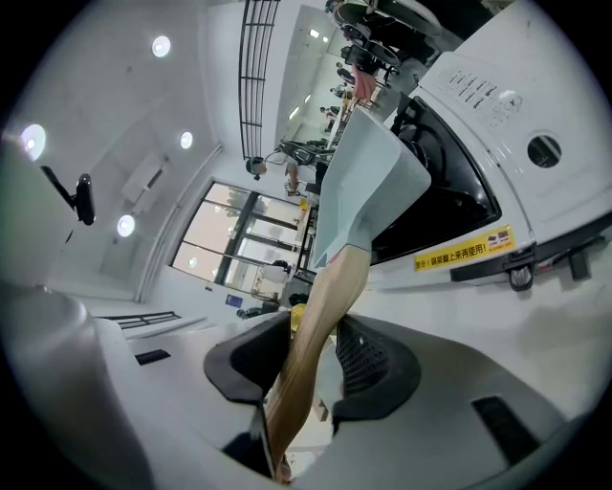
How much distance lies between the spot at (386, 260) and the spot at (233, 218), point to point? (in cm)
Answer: approximately 490.5 cm
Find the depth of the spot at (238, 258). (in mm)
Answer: approximately 3944 mm
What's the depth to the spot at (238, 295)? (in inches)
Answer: approximately 139.6 in
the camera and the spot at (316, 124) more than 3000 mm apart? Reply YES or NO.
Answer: YES
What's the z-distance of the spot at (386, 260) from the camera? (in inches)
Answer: approximately 5.8 in
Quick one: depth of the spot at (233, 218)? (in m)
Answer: approximately 4.255 m
